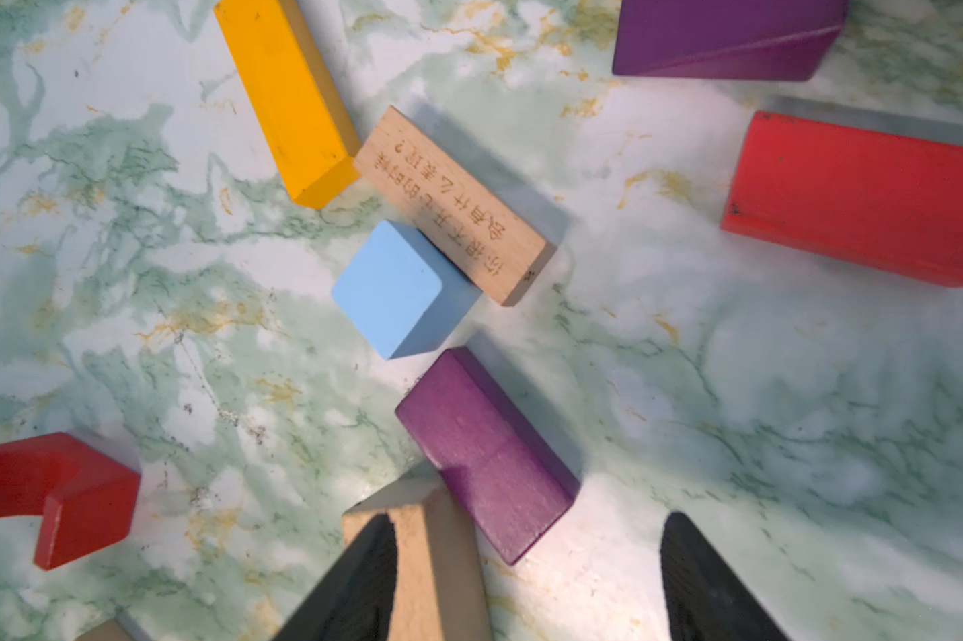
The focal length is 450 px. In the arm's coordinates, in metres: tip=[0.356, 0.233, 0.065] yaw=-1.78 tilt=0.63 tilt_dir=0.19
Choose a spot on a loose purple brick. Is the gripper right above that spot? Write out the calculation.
Loose purple brick: at (487, 454)
Spot straight below the gripper: (557, 476)
Gap right in the image ≈ -0.022 m
Gap up in the image ≈ 0.004 m
Image right, in the arm's axes = (cos(yaw), sin(yaw)) = (cos(-1.78), sin(-1.78)) = (-0.208, -0.978)
Image up, in the arm's axes = (-sin(yaw), cos(yaw)) = (0.978, -0.208)
Move = gap right · image right + gap up · image up = -0.022 · (-0.208, -0.978) + 0.004 · (0.978, -0.208) = (0.008, 0.021) m
Target = tip + move = (0.356, 0.233) + (0.008, 0.021) = (0.364, 0.254) m
Length of the move = √(0.008² + 0.021²) = 0.022 m
Lined up (within 0.02 m)? 0.022 ≥ 0.02, so no
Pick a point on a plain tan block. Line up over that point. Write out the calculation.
Plain tan block: at (439, 557)
Spot straight below the gripper: (557, 476)
Gap right in the image ≈ -0.035 m
Gap up in the image ≈ -0.023 m
Image right, in the arm's axes = (cos(yaw), sin(yaw)) = (cos(-1.78), sin(-1.78)) = (-0.208, -0.978)
Image up, in the arm's axes = (-sin(yaw), cos(yaw)) = (0.978, -0.208)
Move = gap right · image right + gap up · image up = -0.035 · (-0.208, -0.978) + (-0.023) · (0.978, -0.208) = (-0.015, 0.039) m
Target = tip + move = (0.356, 0.233) + (-0.015, 0.039) = (0.341, 0.272) m
Length of the move = √((-0.015)² + 0.039²) = 0.042 m
Lined up before moving (within 0.02 m)? 0.042 ≥ 0.02, so no
